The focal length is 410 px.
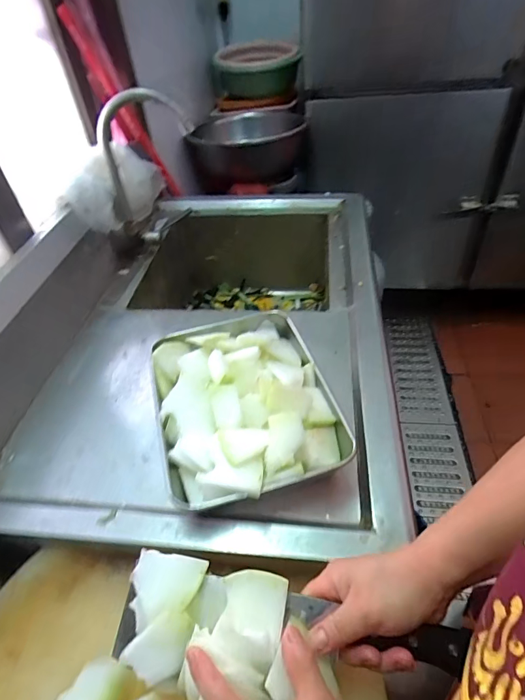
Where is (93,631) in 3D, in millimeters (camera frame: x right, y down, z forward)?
(-167, 279, 404)

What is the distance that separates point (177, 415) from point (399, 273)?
137.9cm

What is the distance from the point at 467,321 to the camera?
1.787 meters

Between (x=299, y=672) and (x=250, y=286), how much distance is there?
880 millimetres

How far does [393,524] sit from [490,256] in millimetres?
1460

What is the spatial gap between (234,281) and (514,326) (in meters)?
1.302

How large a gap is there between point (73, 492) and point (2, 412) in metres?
0.158

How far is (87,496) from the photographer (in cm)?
45.6

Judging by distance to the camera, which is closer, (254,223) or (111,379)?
(111,379)

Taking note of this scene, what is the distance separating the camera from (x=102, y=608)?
0.415 metres

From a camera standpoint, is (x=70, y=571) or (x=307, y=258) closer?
(x=70, y=571)

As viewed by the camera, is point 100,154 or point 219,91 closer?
point 100,154

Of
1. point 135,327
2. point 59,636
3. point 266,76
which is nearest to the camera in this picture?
point 59,636

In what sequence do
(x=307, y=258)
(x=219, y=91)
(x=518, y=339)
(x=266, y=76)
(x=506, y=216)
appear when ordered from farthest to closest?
(x=518, y=339) → (x=506, y=216) → (x=219, y=91) → (x=266, y=76) → (x=307, y=258)

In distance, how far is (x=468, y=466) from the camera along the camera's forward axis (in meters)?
1.296

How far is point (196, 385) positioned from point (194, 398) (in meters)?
0.016

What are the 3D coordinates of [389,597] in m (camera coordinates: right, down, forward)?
(0.093, 0.181, 0.298)

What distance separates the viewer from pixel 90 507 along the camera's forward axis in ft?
1.423

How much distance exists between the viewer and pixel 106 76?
76.1cm

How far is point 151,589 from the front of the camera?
328mm

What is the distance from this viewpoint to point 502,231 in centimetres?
146.1

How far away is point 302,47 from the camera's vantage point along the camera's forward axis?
1.136 m

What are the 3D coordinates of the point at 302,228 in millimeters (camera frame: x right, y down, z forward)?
(90, -276, 924)
